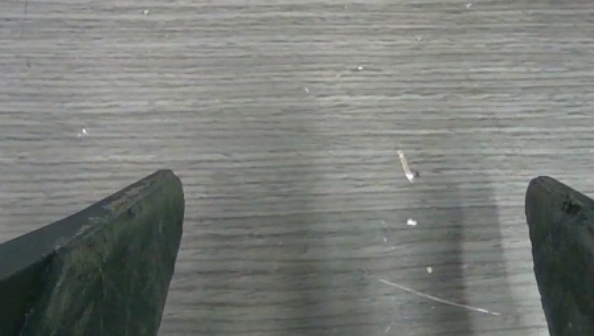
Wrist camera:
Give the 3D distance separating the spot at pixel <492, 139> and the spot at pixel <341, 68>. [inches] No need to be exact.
Estimated: 2 inches.

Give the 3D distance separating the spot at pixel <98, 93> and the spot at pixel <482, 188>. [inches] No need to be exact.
Estimated: 5 inches.

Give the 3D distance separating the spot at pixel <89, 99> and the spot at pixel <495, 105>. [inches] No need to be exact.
Estimated: 5 inches.

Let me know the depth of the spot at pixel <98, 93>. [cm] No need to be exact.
I'd estimate 19 centimeters.

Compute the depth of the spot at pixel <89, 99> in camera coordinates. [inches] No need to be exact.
Roughly 7 inches from the viewpoint.

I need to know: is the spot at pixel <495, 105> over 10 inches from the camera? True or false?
false

